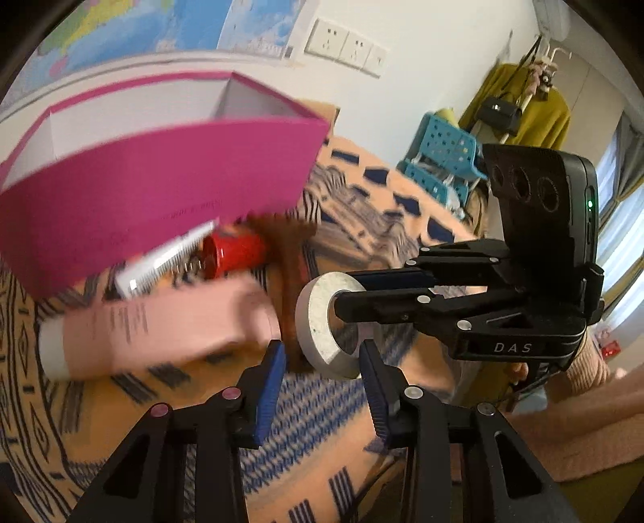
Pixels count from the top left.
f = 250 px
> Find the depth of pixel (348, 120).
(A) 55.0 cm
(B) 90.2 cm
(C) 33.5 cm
A
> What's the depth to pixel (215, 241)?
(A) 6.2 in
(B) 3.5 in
A
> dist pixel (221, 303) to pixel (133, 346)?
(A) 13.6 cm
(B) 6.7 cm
B
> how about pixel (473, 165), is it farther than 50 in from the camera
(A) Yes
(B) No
B
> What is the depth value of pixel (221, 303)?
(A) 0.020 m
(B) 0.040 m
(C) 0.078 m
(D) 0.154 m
D
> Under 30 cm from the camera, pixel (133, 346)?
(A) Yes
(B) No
A
